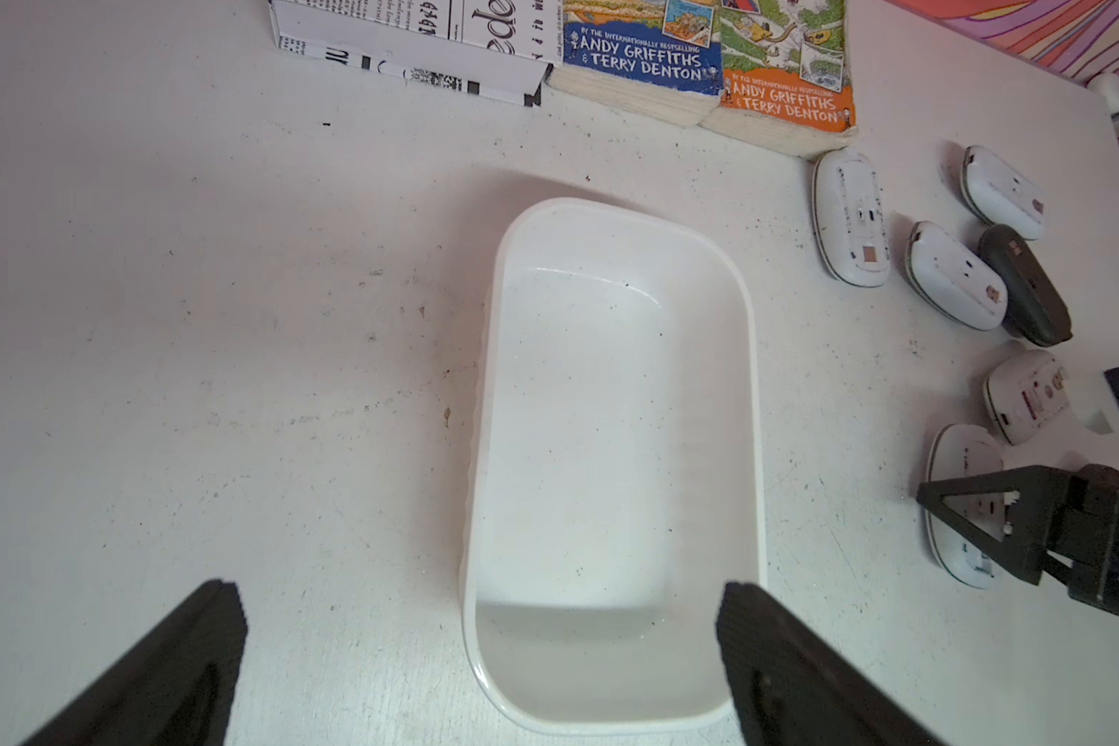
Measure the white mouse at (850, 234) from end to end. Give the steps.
Actual size ≈ 10.8 cm
Endpoints: (834, 150), (861, 286)
Size in the image = √((861 - 834)² + (286 - 150)²) = 139 px
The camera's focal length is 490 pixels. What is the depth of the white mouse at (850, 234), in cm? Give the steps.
Distance from the camera = focal length · actual size / size in the image = 490 · 10.8 / 139 = 38.1 cm
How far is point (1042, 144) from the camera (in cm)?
53.6
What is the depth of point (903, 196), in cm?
45.3
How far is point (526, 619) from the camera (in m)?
0.277
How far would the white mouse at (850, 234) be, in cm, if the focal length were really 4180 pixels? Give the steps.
Distance from the camera = focal length · actual size / size in the image = 4180 · 10.8 / 139 = 324.8 cm
